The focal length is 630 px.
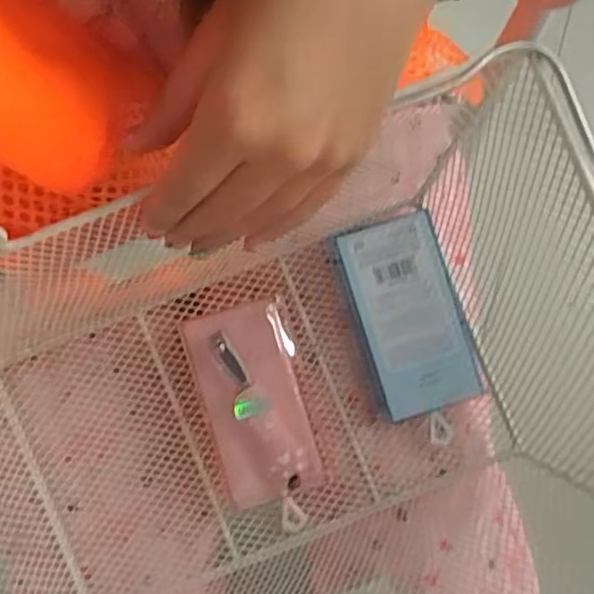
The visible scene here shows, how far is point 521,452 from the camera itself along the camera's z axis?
1.325 feet

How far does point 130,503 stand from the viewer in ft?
1.349

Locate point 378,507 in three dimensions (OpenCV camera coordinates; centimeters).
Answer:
(5.3, 13.6, 40.9)

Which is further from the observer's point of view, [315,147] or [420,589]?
[420,589]

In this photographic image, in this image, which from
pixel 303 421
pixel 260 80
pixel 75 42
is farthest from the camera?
pixel 303 421

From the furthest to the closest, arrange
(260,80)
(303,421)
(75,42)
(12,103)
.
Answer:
(303,421) > (75,42) > (12,103) > (260,80)

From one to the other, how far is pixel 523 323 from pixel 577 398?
50mm

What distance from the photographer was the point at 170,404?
16.07 inches

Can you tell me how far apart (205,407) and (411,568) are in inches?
6.49

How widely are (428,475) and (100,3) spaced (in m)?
0.328

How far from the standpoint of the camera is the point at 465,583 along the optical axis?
15.89 inches

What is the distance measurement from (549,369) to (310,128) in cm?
22.3

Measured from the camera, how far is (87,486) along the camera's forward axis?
0.409 metres

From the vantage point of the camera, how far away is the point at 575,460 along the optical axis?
0.352m

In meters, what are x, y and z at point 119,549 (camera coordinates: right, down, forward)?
(-0.115, 0.164, 0.410)

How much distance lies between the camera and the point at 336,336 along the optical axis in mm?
411

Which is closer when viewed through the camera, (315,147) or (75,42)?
(315,147)

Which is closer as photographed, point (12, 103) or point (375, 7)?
point (375, 7)

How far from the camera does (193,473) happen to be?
408 mm

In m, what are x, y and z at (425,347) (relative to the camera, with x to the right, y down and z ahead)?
(0.079, 0.031, 0.390)

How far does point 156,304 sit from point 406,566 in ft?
0.755

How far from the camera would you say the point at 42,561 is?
386 mm

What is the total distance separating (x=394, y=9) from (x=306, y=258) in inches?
8.43
